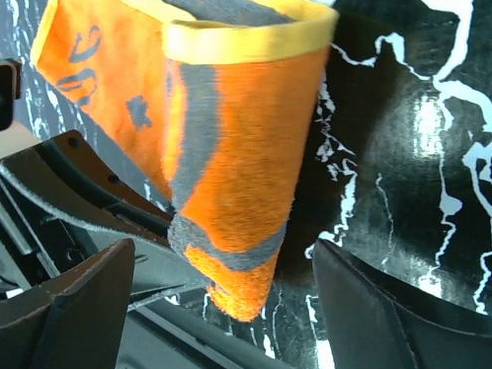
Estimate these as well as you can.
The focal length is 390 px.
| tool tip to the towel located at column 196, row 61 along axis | 38 millimetres |
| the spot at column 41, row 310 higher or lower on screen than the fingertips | Lower |
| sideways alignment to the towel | Left by 9 millimetres |
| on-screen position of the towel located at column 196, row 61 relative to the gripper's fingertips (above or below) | Above |
